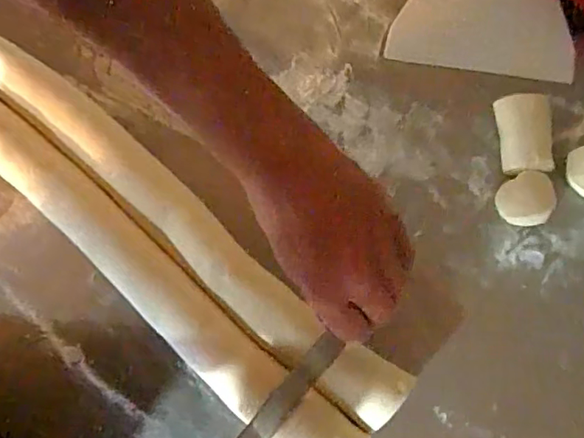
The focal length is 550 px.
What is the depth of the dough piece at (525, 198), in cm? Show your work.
Opposite edges: (494, 199), (557, 199)
Actual size: about 5.7 cm
Size in the image = 557 - 494 = 63 px
Distance from the camera = focal length * actual size / size in the image = 550 * 5.7 / 63 = 49.8 cm
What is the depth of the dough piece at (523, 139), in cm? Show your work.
Opposite edges: (515, 93), (515, 174)
Actual size: about 7.5 cm
Size in the image = 174 - 93 = 81 px
Distance from the camera = focal length * actual size / size in the image = 550 * 7.5 / 81 = 50.9 cm
